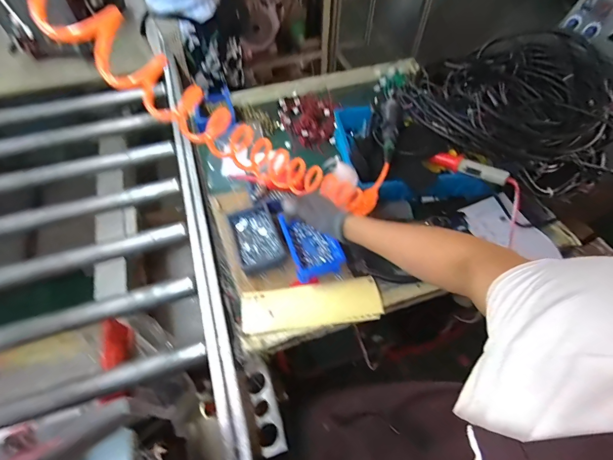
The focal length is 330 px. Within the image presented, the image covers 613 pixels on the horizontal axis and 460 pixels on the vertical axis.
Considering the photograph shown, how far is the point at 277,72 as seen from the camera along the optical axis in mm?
2108

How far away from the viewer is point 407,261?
1.570 ft

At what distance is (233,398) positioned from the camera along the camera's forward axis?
585 mm

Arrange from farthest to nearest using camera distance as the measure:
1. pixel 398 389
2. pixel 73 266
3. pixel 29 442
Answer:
1. pixel 73 266
2. pixel 398 389
3. pixel 29 442

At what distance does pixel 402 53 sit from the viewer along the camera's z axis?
2221 millimetres

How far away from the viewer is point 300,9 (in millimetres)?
1813

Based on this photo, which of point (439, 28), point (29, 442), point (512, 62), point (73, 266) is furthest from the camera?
point (439, 28)

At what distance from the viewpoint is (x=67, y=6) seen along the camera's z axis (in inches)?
40.30

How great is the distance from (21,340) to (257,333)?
48.2 centimetres

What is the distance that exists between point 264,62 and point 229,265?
1.75 m

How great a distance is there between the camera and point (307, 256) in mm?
700

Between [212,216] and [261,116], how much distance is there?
363 millimetres

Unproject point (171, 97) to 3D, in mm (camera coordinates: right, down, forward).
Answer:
(-446, -438, 1087)

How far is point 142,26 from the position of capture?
1199 mm

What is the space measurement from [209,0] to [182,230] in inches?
34.39

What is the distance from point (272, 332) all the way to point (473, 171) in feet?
1.78

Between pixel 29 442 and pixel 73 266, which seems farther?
pixel 73 266

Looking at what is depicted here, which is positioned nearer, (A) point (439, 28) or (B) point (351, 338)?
(B) point (351, 338)

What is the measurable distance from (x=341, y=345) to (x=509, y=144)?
2.334 feet

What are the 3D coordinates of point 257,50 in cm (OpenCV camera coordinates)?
(-28.4, -103.2, 189.6)

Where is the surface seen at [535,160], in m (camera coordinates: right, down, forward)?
(0.521, -0.158, 0.750)

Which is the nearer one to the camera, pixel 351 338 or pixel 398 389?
pixel 398 389

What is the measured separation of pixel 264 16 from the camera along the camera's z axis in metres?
1.73
